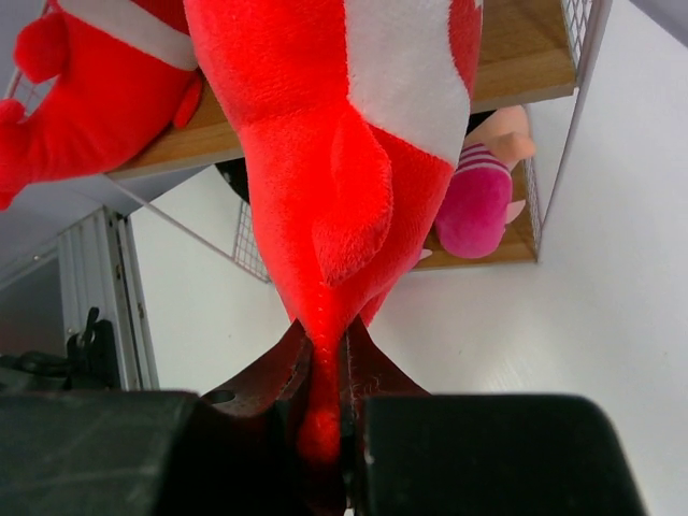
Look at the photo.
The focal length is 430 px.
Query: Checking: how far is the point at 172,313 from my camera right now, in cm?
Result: Approx. 54.1 cm
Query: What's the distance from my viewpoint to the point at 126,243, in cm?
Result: Approx. 61.9 cm
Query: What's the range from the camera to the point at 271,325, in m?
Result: Approx. 0.488 m
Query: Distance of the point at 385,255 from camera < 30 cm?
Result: Yes
